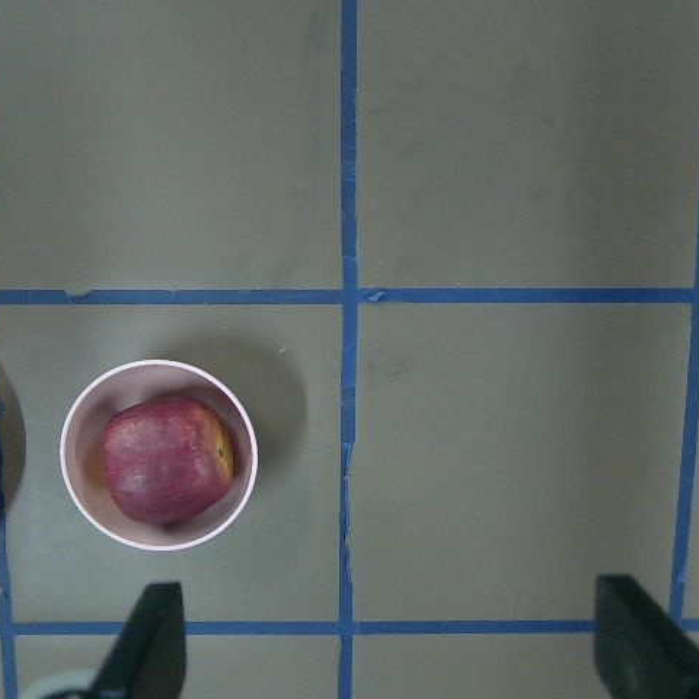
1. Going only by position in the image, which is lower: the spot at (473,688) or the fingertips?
the spot at (473,688)
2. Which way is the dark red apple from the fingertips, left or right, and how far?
114 millimeters left
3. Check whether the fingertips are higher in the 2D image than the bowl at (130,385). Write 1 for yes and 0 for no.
0
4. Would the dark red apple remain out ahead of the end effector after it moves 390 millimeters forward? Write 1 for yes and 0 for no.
0
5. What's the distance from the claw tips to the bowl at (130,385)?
307 millimeters
